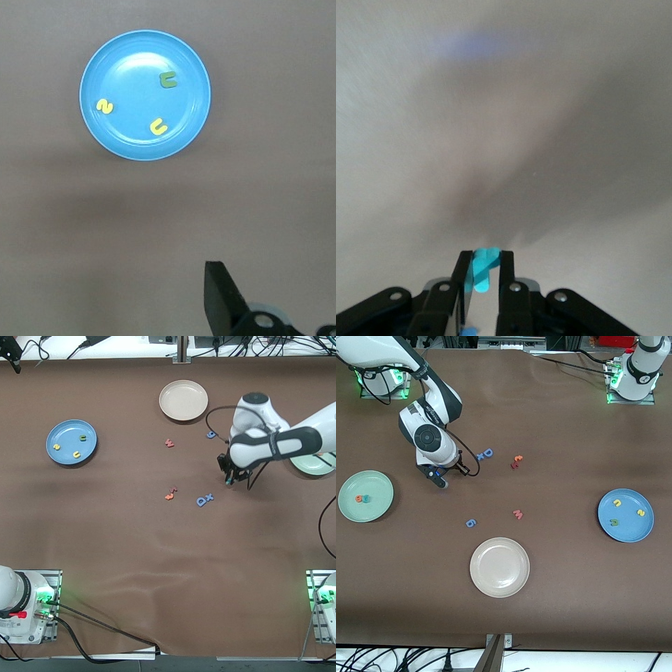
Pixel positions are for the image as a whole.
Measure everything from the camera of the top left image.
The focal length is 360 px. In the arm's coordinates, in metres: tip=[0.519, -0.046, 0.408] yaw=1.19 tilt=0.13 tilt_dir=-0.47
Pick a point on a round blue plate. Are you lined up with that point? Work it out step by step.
Round blue plate: at (129, 75)
Spot straight below the gripper: (119, 118)
Gap right in the image ≈ 0.017 m
Gap up in the image ≈ 0.066 m
Image right, in the arm's axes = (cos(yaw), sin(yaw)) = (cos(1.19), sin(1.19)) = (0.372, 0.928)
Image up, in the arm's axes = (-sin(yaw), cos(yaw)) = (-0.928, 0.372)
Move = gap right × image right + gap up × image up = 0.017 × (0.372, 0.928) + 0.066 × (-0.928, 0.372) = (-0.055, 0.040) m
New position = tip + move = (0.519, -0.046) + (-0.055, 0.040) = (0.464, -0.006) m
Length of the move = √((-0.055)² + 0.040²) = 0.068 m
Lined up (within 0.02 m)? 0.068 ≥ 0.02, so no
